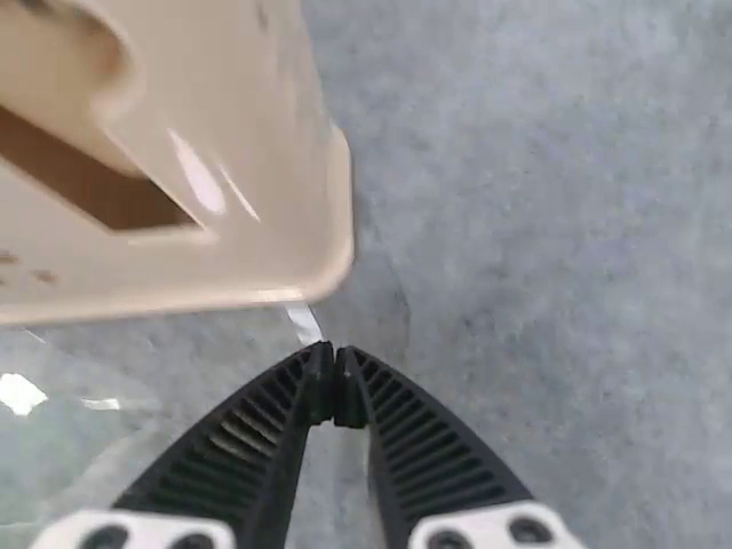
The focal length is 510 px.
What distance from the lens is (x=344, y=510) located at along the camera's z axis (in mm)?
152

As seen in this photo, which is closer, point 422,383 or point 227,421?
point 227,421

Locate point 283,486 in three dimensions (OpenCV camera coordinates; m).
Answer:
(-0.017, 0.038, 0.093)

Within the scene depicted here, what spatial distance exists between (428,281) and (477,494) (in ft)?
0.315

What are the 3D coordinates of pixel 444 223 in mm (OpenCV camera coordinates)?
(23, -18, 180)

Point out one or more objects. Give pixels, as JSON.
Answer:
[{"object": "clear plastic scrap", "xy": [69, 400]}]

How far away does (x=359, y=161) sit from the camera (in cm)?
19.2

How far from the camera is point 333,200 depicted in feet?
0.580

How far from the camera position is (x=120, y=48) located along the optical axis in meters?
0.072

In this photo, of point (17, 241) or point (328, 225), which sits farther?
point (328, 225)

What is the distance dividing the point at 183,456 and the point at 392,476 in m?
0.035

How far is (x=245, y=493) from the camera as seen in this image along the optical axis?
0.269 feet

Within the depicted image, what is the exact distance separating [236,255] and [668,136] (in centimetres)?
15.3

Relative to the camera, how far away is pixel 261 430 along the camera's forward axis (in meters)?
0.095

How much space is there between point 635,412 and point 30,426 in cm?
19.1

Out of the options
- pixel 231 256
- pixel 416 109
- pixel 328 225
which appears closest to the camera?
pixel 231 256

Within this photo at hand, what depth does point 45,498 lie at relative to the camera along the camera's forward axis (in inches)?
6.36

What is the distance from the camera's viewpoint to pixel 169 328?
177 millimetres
